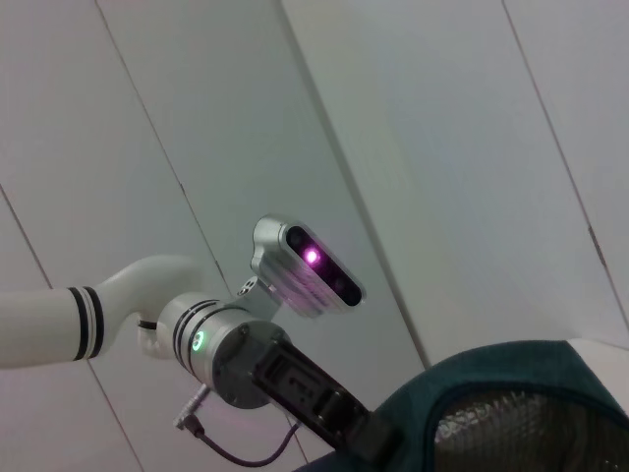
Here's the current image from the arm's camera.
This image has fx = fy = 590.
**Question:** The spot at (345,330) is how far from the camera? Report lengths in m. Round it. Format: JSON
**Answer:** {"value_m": 1.31}

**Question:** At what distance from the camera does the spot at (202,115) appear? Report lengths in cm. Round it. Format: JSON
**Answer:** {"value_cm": 125}

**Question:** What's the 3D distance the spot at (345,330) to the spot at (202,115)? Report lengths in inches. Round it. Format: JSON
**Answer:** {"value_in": 22}

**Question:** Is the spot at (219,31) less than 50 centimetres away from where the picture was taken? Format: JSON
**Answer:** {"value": false}

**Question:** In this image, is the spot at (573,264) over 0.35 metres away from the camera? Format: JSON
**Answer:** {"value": true}

